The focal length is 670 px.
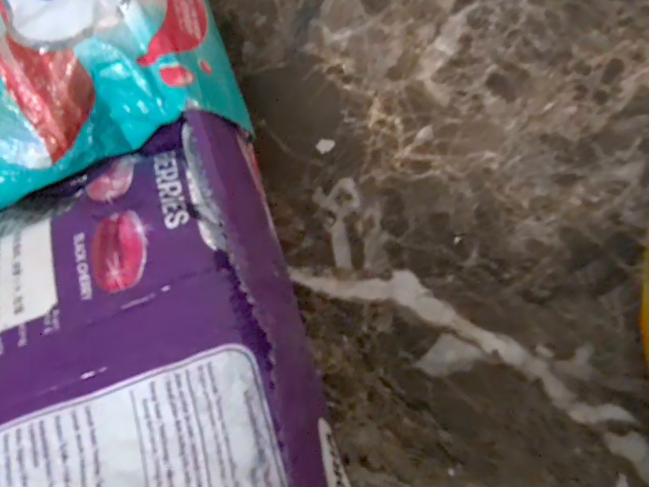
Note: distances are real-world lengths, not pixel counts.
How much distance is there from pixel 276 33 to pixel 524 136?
0.218 feet

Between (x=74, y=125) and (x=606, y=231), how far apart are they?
0.115 meters

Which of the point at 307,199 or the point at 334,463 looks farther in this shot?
the point at 307,199

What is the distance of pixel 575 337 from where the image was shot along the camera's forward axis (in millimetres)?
138

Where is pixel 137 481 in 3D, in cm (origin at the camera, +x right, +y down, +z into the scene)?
(-3.2, 3.8, 10.9)

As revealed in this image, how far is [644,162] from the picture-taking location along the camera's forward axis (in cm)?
14.3

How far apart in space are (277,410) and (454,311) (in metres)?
0.051

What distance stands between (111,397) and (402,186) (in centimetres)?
7.8

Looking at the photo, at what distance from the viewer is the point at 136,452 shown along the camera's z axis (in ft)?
0.366

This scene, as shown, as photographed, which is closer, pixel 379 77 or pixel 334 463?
pixel 334 463

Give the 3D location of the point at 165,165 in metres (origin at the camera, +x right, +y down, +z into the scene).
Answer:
(-0.034, -0.014, 0.145)

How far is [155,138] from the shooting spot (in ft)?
0.491

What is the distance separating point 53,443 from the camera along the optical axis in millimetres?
114

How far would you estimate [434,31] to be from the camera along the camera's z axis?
164 mm

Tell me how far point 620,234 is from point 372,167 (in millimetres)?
55

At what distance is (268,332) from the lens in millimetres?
121

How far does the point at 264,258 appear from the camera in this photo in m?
0.132

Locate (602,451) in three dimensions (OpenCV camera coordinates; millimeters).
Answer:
(55, 40, 131)

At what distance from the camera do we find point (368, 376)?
14.8 cm
